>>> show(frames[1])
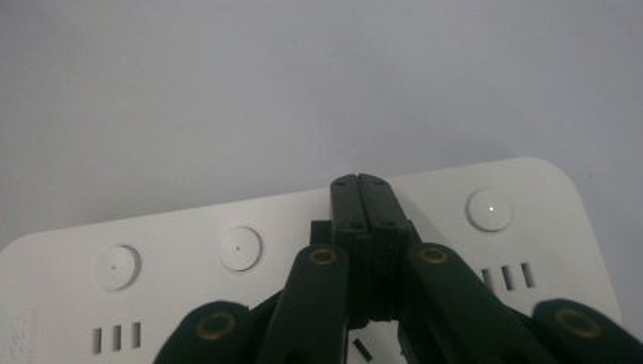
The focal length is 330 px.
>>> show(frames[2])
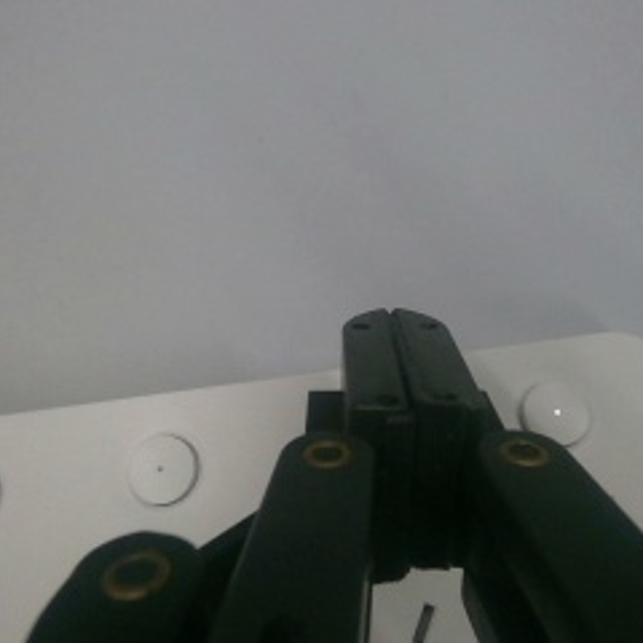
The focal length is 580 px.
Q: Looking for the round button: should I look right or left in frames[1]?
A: Right.
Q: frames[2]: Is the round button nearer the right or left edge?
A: Left.
